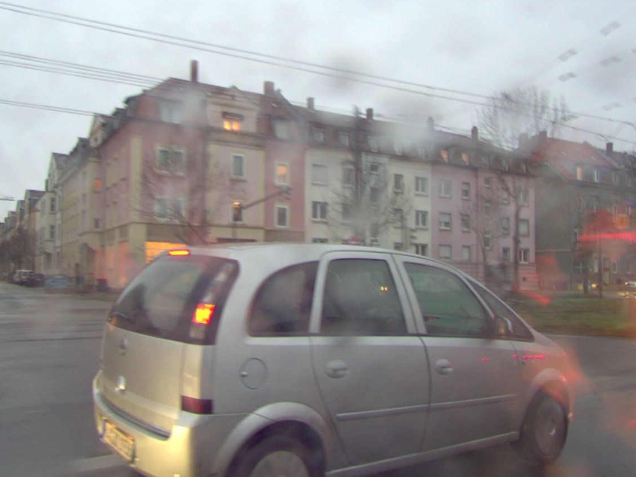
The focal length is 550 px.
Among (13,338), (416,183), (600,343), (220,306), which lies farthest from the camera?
(416,183)

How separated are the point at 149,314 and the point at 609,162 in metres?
18.8

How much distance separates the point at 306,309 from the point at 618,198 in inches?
707

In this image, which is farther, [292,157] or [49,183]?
[49,183]

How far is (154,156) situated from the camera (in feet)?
131

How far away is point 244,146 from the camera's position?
43.4 meters

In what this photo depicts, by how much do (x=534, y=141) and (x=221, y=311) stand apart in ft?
96.2

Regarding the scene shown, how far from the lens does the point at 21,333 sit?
31.5 ft

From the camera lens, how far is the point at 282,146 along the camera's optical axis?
46573mm

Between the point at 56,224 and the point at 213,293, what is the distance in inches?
2847

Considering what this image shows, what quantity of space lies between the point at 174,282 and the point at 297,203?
4486 cm

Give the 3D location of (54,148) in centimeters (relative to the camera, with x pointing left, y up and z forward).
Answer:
(3615, 1197, 7193)

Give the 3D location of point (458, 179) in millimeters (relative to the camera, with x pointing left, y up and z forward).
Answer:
(-13855, 5681, 58748)

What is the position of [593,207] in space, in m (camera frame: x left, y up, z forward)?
(-8.50, 0.92, 18.77)

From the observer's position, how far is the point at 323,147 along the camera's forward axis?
4923 cm

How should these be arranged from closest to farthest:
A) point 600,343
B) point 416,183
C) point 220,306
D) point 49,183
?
point 220,306
point 600,343
point 416,183
point 49,183

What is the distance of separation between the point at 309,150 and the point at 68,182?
99.7ft

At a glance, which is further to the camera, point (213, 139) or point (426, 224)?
point (426, 224)

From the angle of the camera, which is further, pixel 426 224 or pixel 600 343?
pixel 426 224

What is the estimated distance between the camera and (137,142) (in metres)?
39.4

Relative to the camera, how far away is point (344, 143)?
50.3 meters

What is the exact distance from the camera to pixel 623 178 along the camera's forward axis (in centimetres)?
1837

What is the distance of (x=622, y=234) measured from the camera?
724 inches
